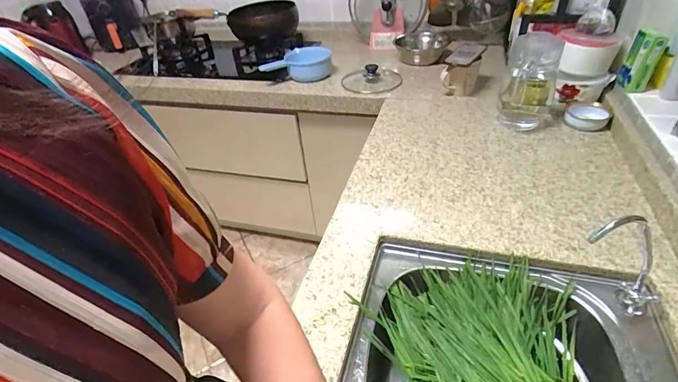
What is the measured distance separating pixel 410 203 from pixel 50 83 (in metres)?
0.634

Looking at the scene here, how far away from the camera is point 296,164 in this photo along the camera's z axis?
4.825ft

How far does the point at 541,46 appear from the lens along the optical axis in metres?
0.829

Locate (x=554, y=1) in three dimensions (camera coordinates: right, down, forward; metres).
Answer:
(0.670, -0.589, 1.135)

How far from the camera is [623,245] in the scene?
61.7cm

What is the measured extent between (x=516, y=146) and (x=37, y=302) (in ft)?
3.013

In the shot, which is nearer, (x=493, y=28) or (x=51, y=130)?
(x=51, y=130)

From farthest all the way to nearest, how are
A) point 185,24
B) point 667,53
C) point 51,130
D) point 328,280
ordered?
1. point 185,24
2. point 667,53
3. point 328,280
4. point 51,130

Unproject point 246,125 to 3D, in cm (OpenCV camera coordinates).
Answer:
(-38.8, -27.6, 153.3)

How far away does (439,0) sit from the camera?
130.7 cm

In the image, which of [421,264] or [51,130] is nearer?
[51,130]

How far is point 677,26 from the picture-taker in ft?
2.713

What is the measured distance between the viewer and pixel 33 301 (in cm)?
15.5

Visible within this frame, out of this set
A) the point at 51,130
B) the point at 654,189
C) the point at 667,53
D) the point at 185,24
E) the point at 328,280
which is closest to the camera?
the point at 51,130

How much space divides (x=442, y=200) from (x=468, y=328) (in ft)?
0.841

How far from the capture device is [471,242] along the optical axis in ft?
2.125

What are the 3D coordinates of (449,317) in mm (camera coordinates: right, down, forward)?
(180, 206, 595)

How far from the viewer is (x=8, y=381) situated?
0.491 feet

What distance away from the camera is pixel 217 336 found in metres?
0.343

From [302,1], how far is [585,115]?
121.6cm

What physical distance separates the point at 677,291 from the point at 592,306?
0.389ft

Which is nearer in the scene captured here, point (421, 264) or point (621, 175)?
point (421, 264)

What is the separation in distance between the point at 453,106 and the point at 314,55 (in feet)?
1.664
